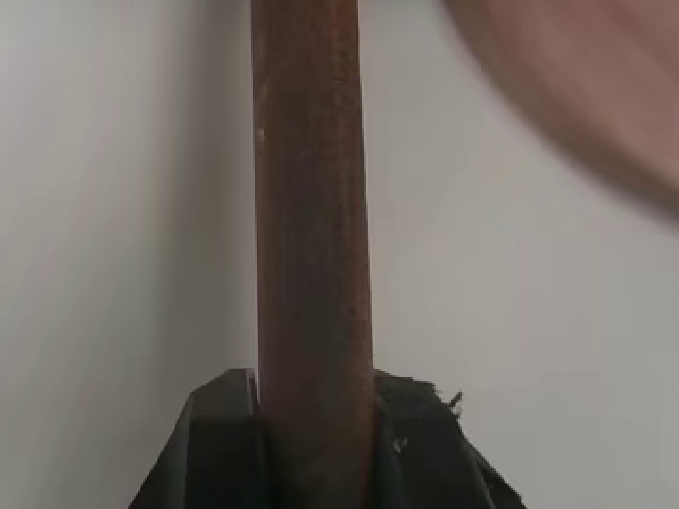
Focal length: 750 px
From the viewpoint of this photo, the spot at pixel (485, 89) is 137 millimetres away.
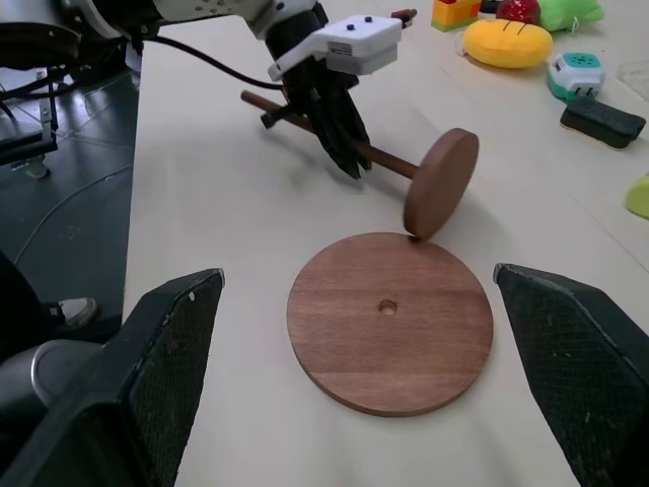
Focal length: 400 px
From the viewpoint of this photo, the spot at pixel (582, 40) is 546 millimetres away.
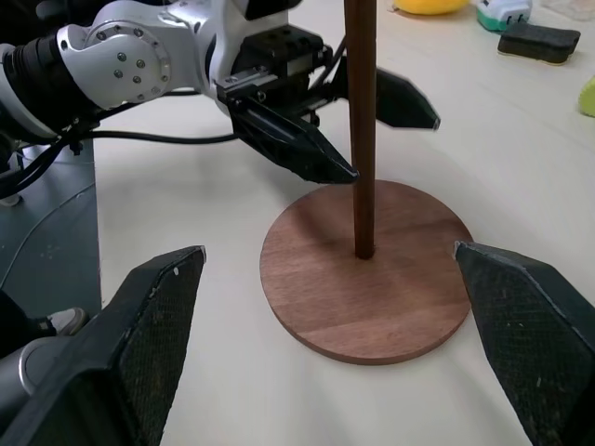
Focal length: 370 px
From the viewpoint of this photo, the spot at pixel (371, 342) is 205 millimetres away.
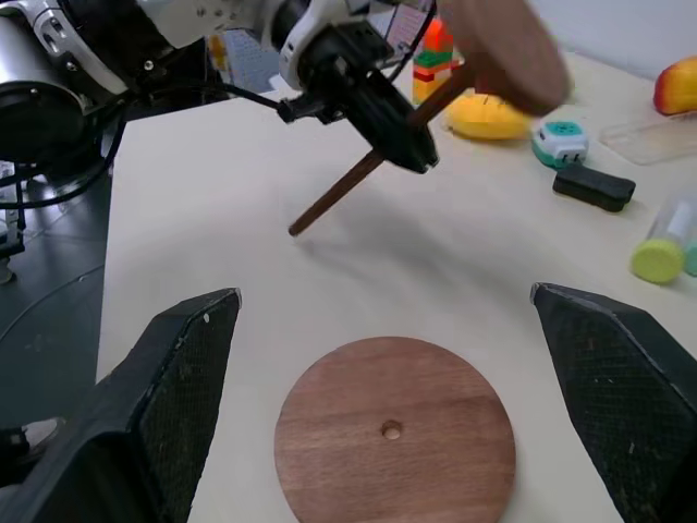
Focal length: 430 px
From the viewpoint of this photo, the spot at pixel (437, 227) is 412 millimetres away.
